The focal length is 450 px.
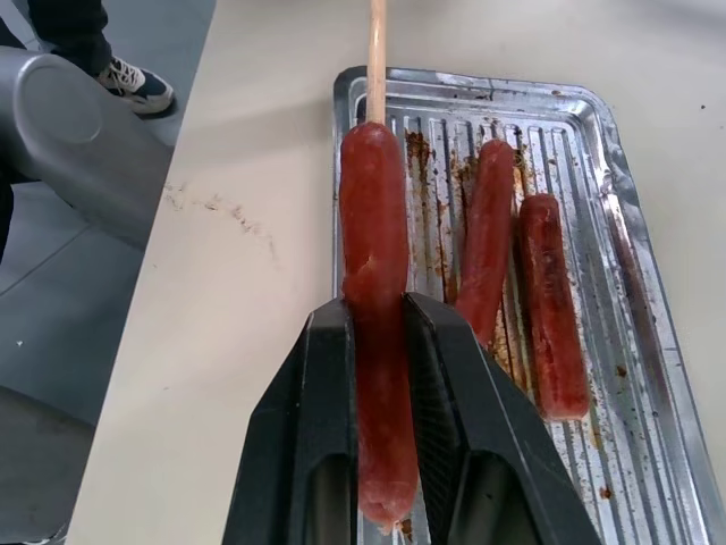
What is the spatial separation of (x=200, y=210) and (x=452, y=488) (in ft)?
0.528

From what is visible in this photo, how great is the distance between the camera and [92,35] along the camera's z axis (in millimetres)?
824

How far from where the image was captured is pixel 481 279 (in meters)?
0.182

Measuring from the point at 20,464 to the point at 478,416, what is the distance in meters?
0.332

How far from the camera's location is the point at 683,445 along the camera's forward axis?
0.181 m

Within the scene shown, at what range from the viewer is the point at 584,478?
0.582 feet

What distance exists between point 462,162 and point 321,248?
0.081 metres

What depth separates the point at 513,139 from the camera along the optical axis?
0.225 meters

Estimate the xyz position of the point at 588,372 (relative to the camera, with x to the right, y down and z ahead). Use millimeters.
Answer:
(98, 43, 190)

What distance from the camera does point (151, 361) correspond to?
0.163 metres

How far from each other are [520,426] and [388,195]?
0.056 metres

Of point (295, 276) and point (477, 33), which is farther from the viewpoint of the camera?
point (477, 33)

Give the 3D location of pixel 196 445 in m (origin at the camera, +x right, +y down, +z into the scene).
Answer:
(-0.057, 0.061, 0.157)

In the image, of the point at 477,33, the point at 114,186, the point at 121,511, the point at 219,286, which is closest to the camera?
the point at 121,511

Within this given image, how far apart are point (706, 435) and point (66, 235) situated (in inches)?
38.66

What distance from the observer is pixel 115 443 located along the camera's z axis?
0.495ft

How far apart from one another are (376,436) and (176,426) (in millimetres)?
96

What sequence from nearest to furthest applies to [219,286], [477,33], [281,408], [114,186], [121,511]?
1. [281,408]
2. [121,511]
3. [219,286]
4. [477,33]
5. [114,186]

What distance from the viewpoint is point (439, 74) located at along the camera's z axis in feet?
0.728

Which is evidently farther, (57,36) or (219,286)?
(57,36)

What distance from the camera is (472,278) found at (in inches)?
7.23

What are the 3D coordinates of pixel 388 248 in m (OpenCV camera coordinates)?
(0.007, -0.005, 0.096)
